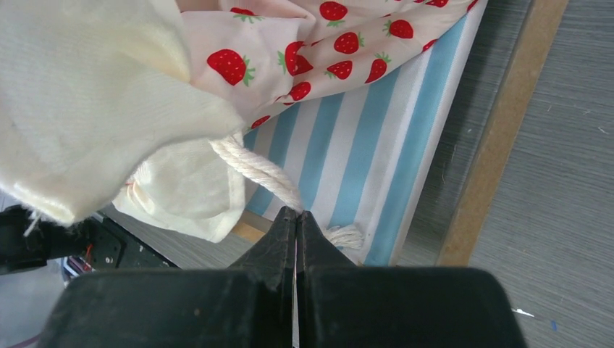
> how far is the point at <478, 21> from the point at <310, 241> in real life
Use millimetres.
198 mm
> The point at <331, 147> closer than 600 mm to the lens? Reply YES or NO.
YES
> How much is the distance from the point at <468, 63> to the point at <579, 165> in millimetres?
126 mm
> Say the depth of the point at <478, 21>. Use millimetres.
204 mm
